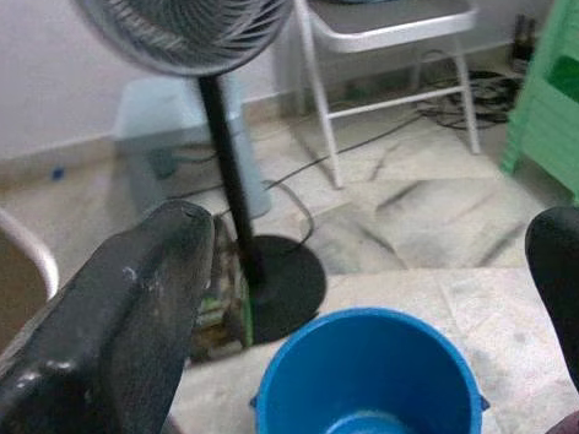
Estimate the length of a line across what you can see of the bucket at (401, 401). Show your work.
True size: about 27.2 cm
Opposite edges: (256, 401), (480, 401)
Apparent size = 480 - 256 = 224 px
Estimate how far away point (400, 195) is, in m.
1.230
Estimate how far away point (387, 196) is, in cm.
123.3
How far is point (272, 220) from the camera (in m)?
1.189
